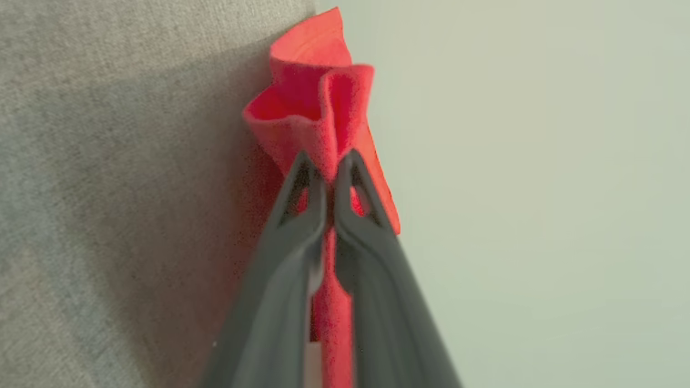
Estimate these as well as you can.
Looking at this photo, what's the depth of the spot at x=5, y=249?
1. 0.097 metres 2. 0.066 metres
1
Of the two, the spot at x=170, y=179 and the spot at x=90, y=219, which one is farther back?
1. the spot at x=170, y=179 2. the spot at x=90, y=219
1
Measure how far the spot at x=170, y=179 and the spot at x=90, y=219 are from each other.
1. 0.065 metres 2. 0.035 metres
2
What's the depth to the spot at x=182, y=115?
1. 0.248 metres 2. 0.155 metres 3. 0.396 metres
2
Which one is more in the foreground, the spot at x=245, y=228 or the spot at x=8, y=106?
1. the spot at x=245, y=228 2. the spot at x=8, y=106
2
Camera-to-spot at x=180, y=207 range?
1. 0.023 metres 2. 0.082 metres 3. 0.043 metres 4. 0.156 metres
4
